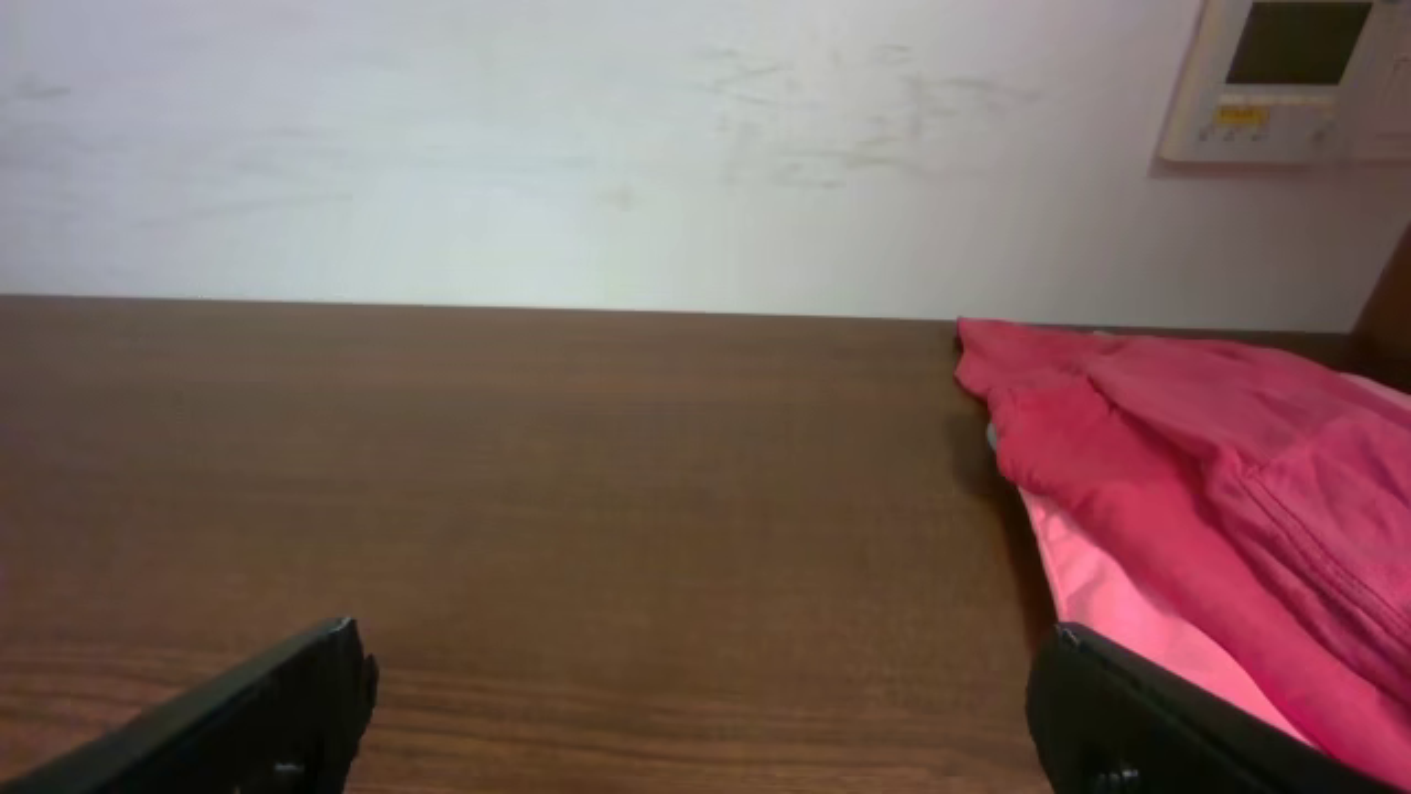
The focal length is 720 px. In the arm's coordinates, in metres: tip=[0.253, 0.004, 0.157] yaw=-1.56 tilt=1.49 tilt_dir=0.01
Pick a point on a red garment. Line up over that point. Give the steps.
Red garment: at (1218, 455)
Going straight down, the gripper lands: below the picture
Error right in the picture ≈ 0.235 m
Error up in the picture ≈ 0.204 m
Picture right, in the arm's axes = (cos(yaw), sin(yaw)) = (cos(-1.56), sin(-1.56)) = (0.011, -1.000)
Picture up, in the arm's axes = (-sin(yaw), cos(yaw)) = (1.000, 0.011)
Move = error right × picture right + error up × picture up = 0.235 × (0.011, -1.000) + 0.204 × (1.000, 0.011) = (0.207, -0.233) m
New position = tip + move = (0.253, 0.004) + (0.207, -0.233) = (0.460, -0.229) m
Length of the move = √(0.207² + (-0.233)²) = 0.312 m
Lined up already (within 0.02 m)? 0.312 ≥ 0.02, so no
